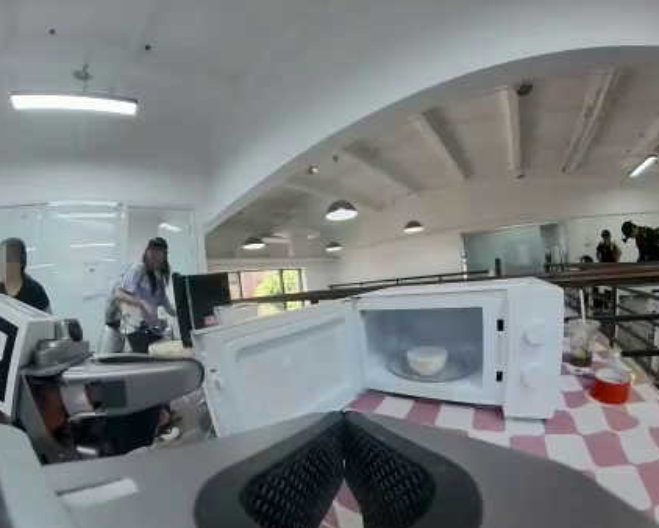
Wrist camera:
Which is closer: point x=344, y=281, point x=313, y=372?
point x=313, y=372
Which of these is closer to the viewer: point x=484, y=244 or point x=512, y=389?
point x=512, y=389
What depth does the camera see point x=211, y=216 at?
316 cm
What's the distance from my viewpoint to point x=523, y=310?
31 cm
How far away does point x=459, y=250 sit from the point where this was shot?
538 cm
